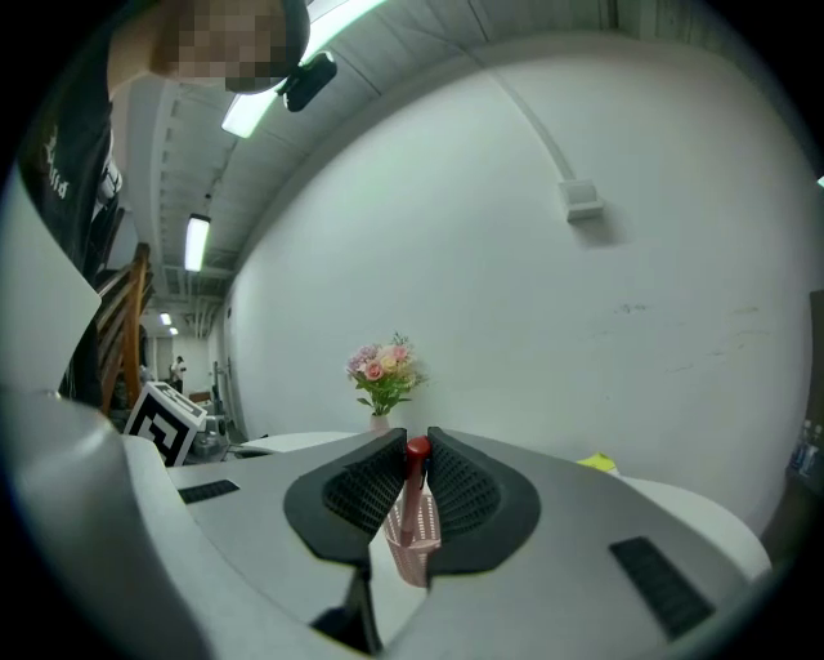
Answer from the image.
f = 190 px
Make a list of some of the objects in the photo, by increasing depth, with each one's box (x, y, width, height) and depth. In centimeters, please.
- pink flower bouquet: [346, 333, 80, 83]; 41.4 cm
- pink vase: [370, 415, 20, 17]; 47.6 cm

